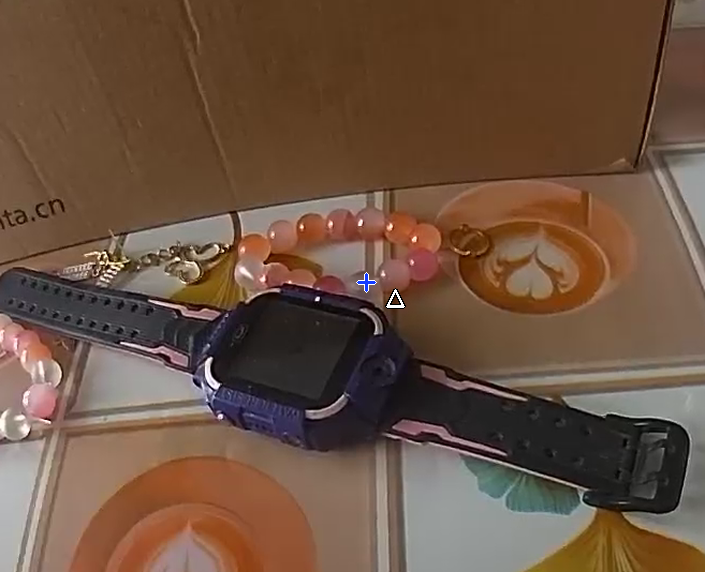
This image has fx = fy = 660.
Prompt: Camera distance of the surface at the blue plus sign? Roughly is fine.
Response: 20cm

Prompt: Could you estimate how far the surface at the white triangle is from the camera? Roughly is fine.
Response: 20cm

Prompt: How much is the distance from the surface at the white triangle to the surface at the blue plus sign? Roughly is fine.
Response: 1cm

